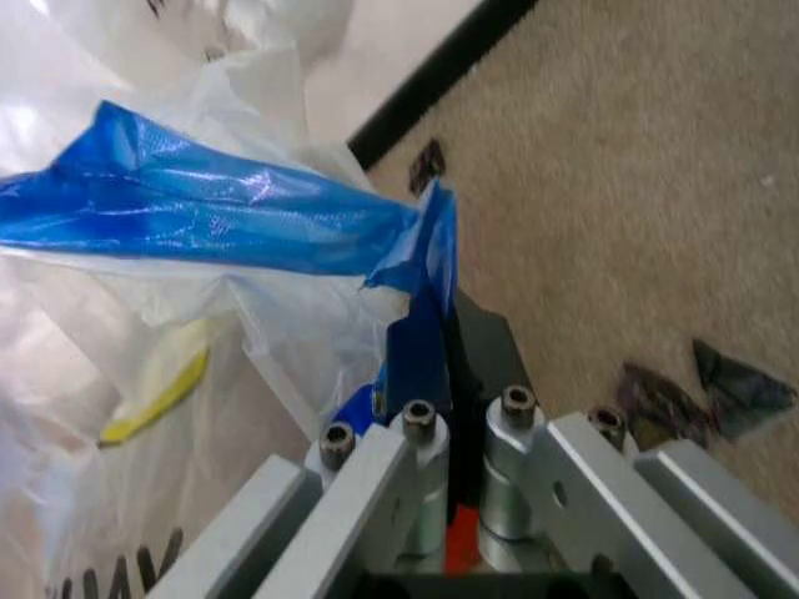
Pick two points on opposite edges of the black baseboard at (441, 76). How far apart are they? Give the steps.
True size: about 4.6 cm
Opposite edges: (425, 60), (451, 85)
Size in pixels = sqrt((451 - 425)^2 + (85 - 60)^2) = 36 px
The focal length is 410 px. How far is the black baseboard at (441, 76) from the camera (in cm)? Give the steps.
Distance from the camera = focal length * true size / size in pixels = 410 * 4.6 / 36 = 52.4 cm
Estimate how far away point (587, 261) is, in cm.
39.1
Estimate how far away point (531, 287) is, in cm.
41.6
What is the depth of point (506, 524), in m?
0.092
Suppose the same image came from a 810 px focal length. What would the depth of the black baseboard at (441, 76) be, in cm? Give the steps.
Distance from the camera = focal length * true size / size in pixels = 810 * 4.6 / 36 = 103.5 cm
